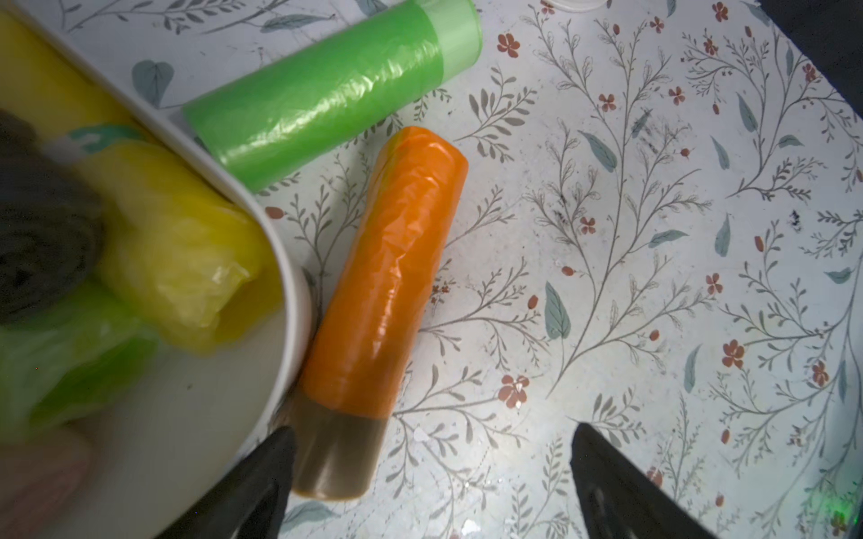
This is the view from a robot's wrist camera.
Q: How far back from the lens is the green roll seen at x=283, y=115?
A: I'd say 13.1 cm.
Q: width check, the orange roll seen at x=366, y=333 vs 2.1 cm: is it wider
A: Yes
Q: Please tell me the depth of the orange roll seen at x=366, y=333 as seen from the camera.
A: 12.0 cm.
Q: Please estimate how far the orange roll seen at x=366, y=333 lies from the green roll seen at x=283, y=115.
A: The distance is about 9.6 cm.
